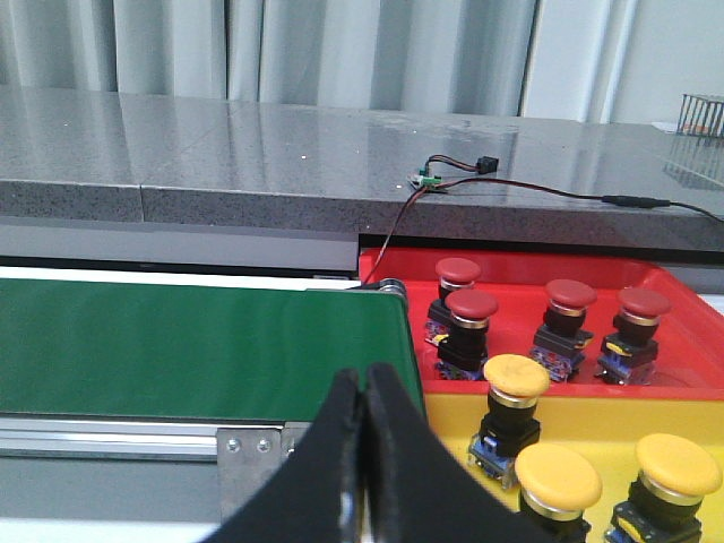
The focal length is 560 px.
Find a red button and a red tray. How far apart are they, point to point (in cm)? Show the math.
Red button: at (471, 304), depth ≈ 40.2 cm
Red tray: at (690, 334), depth ≈ 51.5 cm
Offset across the image ≈ 22.6 cm
Depth offset = 51.5 − 40.2 = 11.3 cm
Distance = √(offset across the image² + depth offset²) = √(22.6² + 11.3²) = 25.3 cm
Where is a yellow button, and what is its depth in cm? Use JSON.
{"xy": [554, 474], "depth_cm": 25.6}
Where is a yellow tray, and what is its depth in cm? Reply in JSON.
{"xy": [602, 429], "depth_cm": 38.7}
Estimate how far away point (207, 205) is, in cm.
56.6
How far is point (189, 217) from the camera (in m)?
0.57
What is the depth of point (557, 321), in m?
0.43
